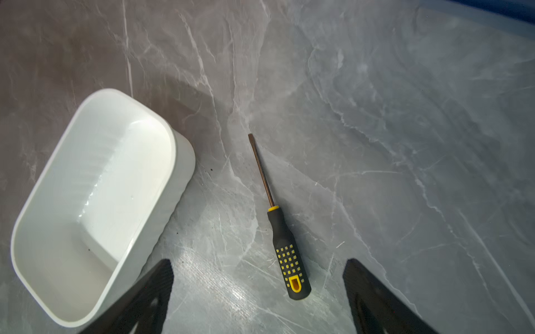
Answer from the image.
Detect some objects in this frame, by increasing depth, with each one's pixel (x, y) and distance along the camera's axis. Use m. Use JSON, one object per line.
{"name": "black yellow screwdriver", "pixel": [289, 258], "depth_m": 0.204}
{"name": "white plastic container", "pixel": [102, 201], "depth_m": 0.293}

